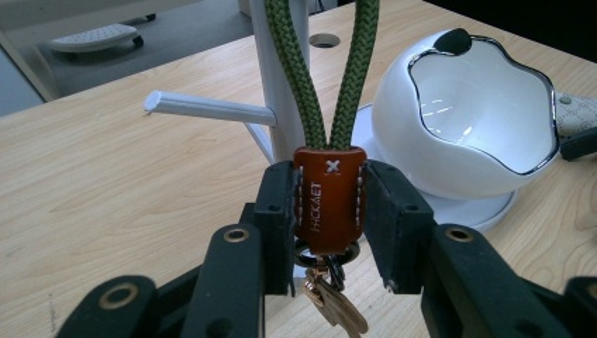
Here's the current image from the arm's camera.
[INFO] pixel column 411, row 93 z-depth: 0.201 m
[INFO] pixel column 421, row 79 depth from viewpoint: 0.261 m
[INFO] pixel column 172, row 123 observed depth: 0.343 m
[INFO] distance from camera to pixel column 379, row 306: 0.210 m
[INFO] viewer distance to pixel column 344, row 24: 0.495 m
[INFO] pixel column 302, row 178 distance from lens: 0.099 m
[INFO] lens-to-pixel column 31, row 238 distance: 0.247 m
